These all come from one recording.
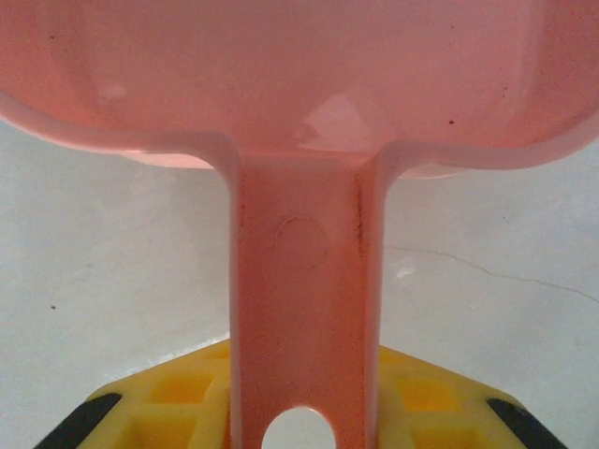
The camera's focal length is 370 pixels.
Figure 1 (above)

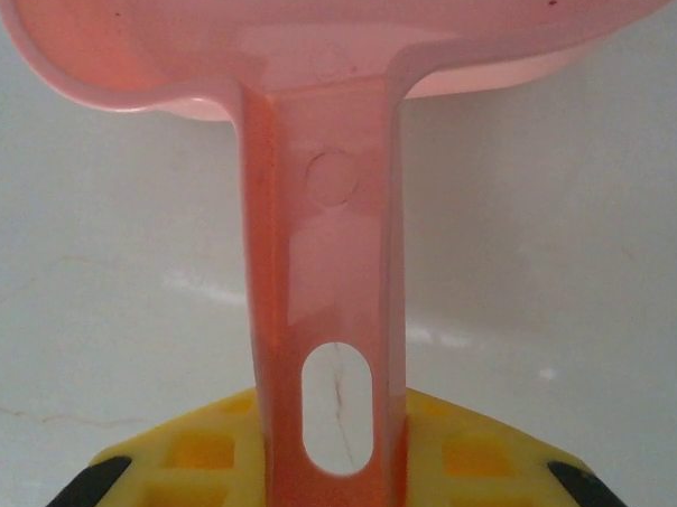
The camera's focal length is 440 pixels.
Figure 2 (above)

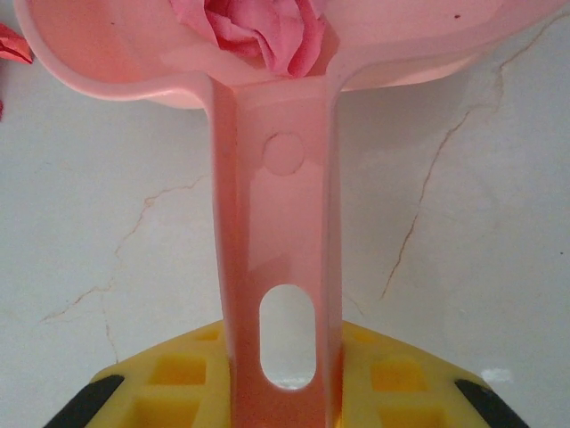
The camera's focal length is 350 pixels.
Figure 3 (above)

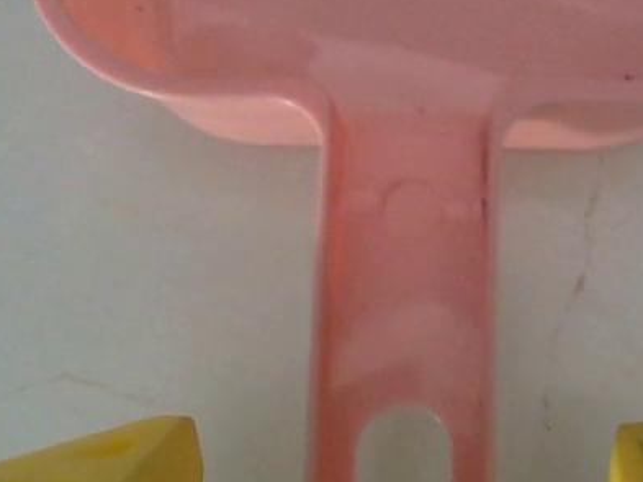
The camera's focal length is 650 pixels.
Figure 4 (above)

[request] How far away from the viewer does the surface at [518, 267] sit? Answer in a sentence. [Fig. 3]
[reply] The camera is separated from the surface at [518, 267] by 4.6 inches.
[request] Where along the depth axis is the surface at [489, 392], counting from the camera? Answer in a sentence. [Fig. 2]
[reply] The distance between the lens and the surface at [489, 392] is 5.1 inches.
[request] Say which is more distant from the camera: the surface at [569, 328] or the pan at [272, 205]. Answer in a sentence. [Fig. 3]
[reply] Comparing the surface at [569, 328] with the pan at [272, 205], the object at greater depth is the surface at [569, 328].
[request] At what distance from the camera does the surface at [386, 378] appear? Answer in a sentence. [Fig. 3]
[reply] Along the camera's viewing axis, the surface at [386, 378] is 2.8 inches out.
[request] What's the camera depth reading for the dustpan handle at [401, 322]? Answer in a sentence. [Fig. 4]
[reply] The dustpan handle at [401, 322] has a depth from the camera of 3.6 inches.
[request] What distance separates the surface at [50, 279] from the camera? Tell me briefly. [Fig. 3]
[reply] The camera depth at the surface at [50, 279] is 6.5 inches.
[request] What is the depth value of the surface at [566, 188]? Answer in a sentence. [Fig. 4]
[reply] The z-distance from the camera to the surface at [566, 188] is 4.8 inches.
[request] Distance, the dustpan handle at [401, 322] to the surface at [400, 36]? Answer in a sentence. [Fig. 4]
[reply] Taking depth into account, the dustpan handle at [401, 322] and the surface at [400, 36] are 2.5 inches apart.
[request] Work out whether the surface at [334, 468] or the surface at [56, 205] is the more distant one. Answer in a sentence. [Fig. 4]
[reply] Checking the surface at [334, 468] against the surface at [56, 205], the farther from the camera turns out to be the surface at [56, 205].
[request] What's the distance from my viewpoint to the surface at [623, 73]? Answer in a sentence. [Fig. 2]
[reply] The camera is separated from the surface at [623, 73] by 4.0 inches.
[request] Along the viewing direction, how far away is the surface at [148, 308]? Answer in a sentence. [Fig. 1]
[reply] The distance from the camera to the surface at [148, 308] is 4.9 inches.
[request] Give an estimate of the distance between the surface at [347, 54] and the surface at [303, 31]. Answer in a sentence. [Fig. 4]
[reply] Measured in 3D, the distance from the surface at [347, 54] to the surface at [303, 31] is 0.4 inches.
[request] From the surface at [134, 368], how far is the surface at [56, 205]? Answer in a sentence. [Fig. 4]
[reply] From the surface at [134, 368] to the surface at [56, 205] it is 1.5 inches.
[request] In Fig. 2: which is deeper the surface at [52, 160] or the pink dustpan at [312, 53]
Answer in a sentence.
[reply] Given the surface at [52, 160] and the pink dustpan at [312, 53], the farther one from the lens is the surface at [52, 160].
